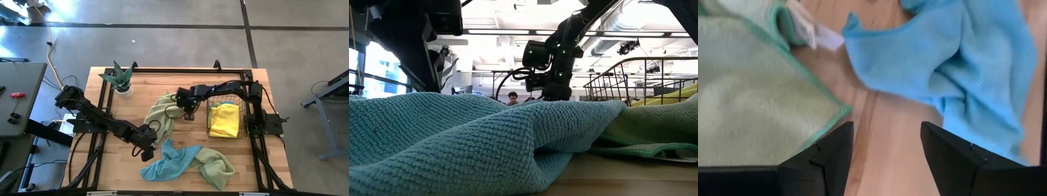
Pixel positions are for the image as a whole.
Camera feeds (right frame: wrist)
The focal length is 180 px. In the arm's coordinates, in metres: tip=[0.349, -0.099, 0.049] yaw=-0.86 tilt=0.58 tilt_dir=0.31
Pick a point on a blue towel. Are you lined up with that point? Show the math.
Blue towel: pixel (960, 59)
Going straight down, the gripper lands at: (868, 130)
Gap right in the image ≈ 0.086 m
Gap up in the image ≈ 0.068 m
Image right, in the arm's axes = (cos(yaw), sin(yaw)) = (cos(-0.86), sin(-0.86)) = (0.652, -0.758)
Image up, in the arm's axes = (-sin(yaw), cos(yaw)) = (0.758, 0.652)
Move = gap right · image right + gap up · image up = 0.086 · (0.652, -0.758) + 0.068 · (0.758, 0.652) = (0.108, -0.021) m
New position = tip + move = (0.349, -0.099) + (0.108, -0.021) = (0.457, -0.120) m
Distance to move = √(0.108² + (-0.021)²) = 0.110 m
Lined up (within 0.02 m)? 0.110 ≥ 0.02, so no
